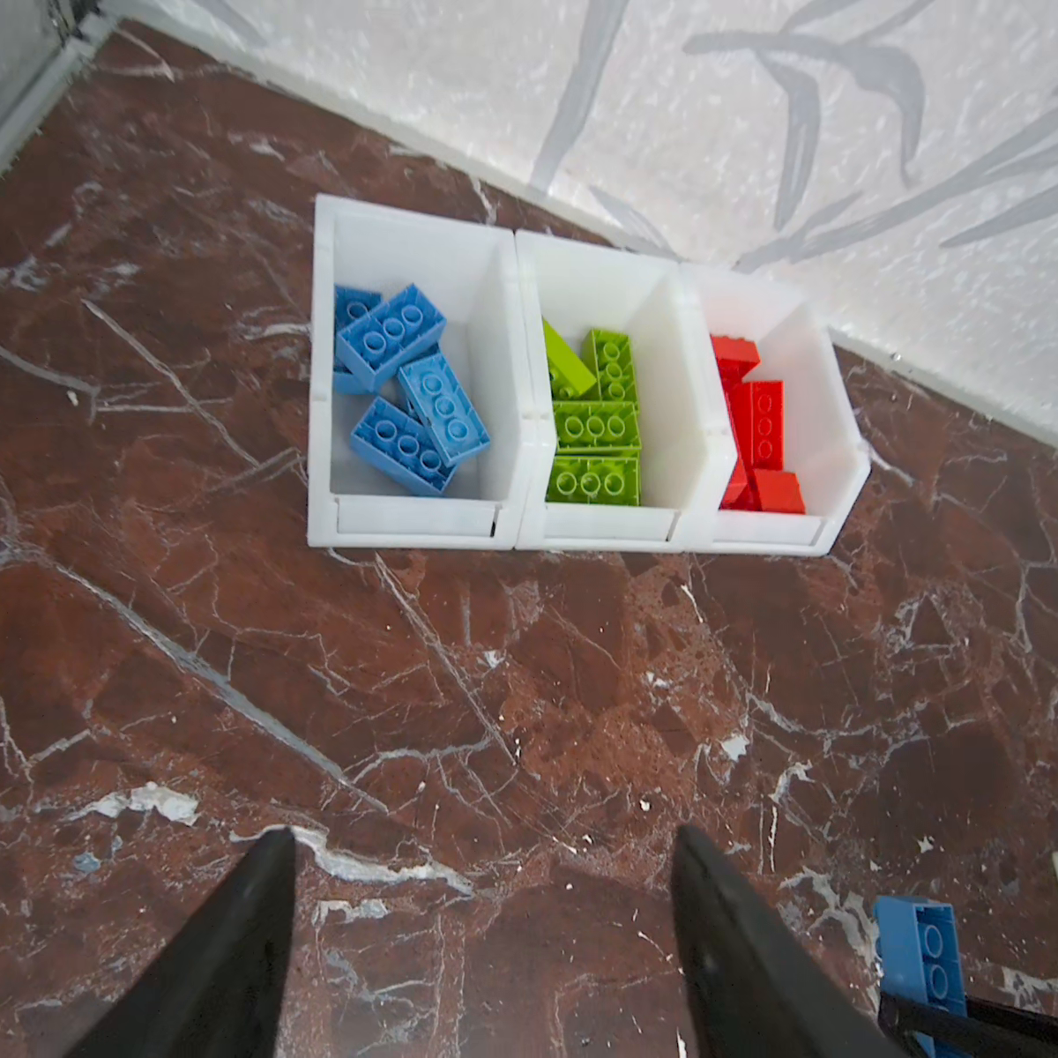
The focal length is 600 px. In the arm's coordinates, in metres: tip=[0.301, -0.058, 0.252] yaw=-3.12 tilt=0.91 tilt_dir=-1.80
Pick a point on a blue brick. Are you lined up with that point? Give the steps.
Blue brick: pixel (399, 332)
Spot straight below the gripper: (332, 823)
Offset right in the image: about 0.013 m
Offset up in the image: about 0.259 m
Image right, in the arm's axes = (cos(yaw), sin(yaw)) = (cos(-3.12), sin(-3.12)) = (-1.000, -0.022)
Image up, in the arm's axes = (-sin(yaw), cos(yaw)) = (0.022, -1.000)
Move = offset right * image right + offset up * image up = 0.013 * (-1.000, -0.022) + 0.259 * (0.022, -1.000) = (-0.007, -0.259) m
New position = tip + move = (0.301, -0.058) + (-0.007, -0.259) = (0.294, -0.317) m
Distance to move = sqrt((-0.007)^2 + (-0.259)^2) = 0.259 m
Lined up (within 0.02 m)? 0.259 >= 0.02, so no
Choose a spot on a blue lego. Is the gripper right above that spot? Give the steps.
Blue lego: pixel (393, 446)
Spot straight below the gripper: (332, 823)
Offset right in the image: about 0.017 m
Offset up in the image: about 0.200 m
Image right, in the arm's axes = (cos(yaw), sin(yaw)) = (cos(-3.12), sin(-3.12)) = (-1.000, -0.022)
Image up, in the arm's axes = (-sin(yaw), cos(yaw)) = (0.022, -1.000)
Move = offset right * image right + offset up * image up = 0.017 * (-1.000, -0.022) + 0.200 * (0.022, -1.000) = (-0.013, -0.200) m
New position = tip + move = (0.301, -0.058) + (-0.013, -0.200) = (0.288, -0.258) m
Distance to move = sqrt((-0.013)^2 + (-0.200)^2) = 0.200 m
Lined up (within 0.02 m)? 0.200 >= 0.02, so no
